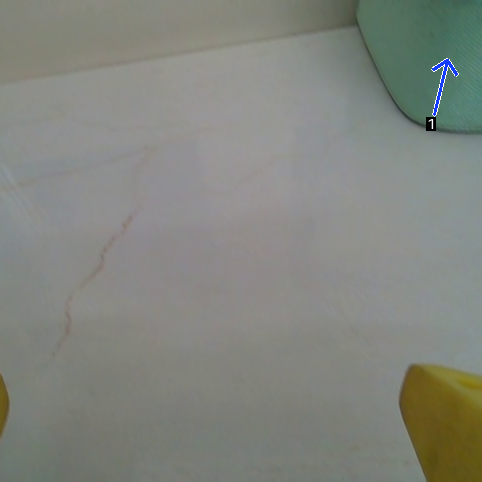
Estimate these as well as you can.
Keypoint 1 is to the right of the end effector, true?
yes

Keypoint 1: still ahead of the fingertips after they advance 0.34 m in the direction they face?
no

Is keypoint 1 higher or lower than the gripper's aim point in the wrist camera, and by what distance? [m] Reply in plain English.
0.068 m up.

